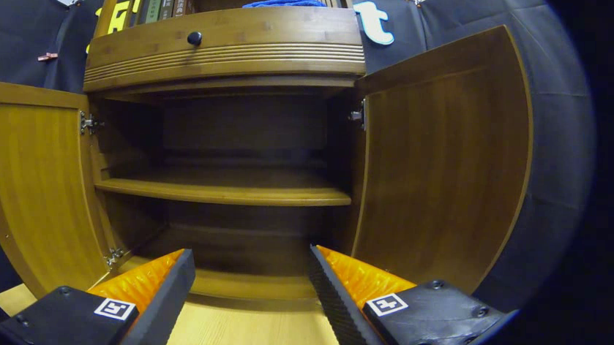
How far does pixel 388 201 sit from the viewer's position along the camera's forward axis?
0.32 metres

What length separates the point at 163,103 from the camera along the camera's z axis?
58.5 cm

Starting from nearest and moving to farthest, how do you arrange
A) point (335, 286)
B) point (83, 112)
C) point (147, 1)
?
1. point (335, 286)
2. point (83, 112)
3. point (147, 1)

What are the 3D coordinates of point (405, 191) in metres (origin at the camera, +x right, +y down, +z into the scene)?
(0.126, 0.030, 0.279)

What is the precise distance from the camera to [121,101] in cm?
40.3

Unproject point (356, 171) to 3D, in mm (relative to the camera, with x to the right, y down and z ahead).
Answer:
(89, -1, 409)

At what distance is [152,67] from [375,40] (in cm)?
96.8

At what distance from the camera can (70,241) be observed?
0.26 meters

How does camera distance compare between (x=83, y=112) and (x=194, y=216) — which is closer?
(x=83, y=112)

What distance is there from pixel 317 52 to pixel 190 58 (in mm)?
209

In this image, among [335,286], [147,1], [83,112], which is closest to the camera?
[335,286]

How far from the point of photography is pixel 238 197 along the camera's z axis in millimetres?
386

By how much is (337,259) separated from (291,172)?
47.4 centimetres

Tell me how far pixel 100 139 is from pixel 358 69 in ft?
1.76

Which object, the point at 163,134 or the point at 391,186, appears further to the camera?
the point at 163,134

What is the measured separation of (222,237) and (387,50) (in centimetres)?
112.3

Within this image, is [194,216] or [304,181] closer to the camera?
[304,181]

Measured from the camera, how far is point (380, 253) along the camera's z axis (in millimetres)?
324

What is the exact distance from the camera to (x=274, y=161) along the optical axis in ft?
2.29

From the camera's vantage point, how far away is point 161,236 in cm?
64.5

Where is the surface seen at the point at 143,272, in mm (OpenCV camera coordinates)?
(-84, 68, 96)

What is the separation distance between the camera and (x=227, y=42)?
30.5 centimetres

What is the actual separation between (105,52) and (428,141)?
55.2cm
